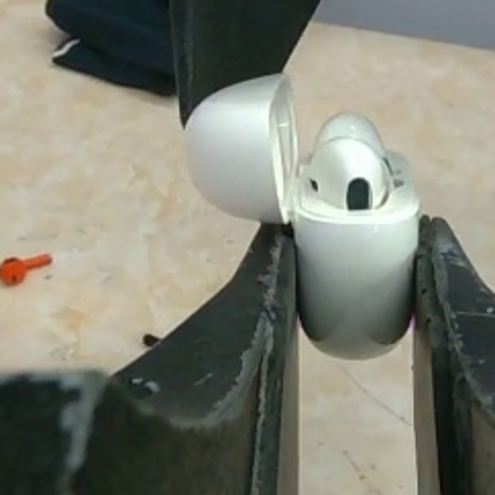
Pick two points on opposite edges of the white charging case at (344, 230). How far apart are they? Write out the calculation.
Real size: about 4.7 cm
Edge pixels: (234, 85), (410, 318)
Size in pixels = sqrt((410 - 234)^2 + (318 - 85)^2) = 292 px
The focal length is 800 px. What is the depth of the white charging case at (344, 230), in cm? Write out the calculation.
Depth = focal length * real size / size in pixels = 800 * 4.7 / 292 = 12.9 cm
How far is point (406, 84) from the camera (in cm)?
69.6
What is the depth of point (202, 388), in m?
0.076
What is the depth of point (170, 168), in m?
0.567
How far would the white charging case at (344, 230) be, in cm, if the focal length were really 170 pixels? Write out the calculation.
Depth = focal length * real size / size in pixels = 170 * 4.7 / 292 = 2.7 cm
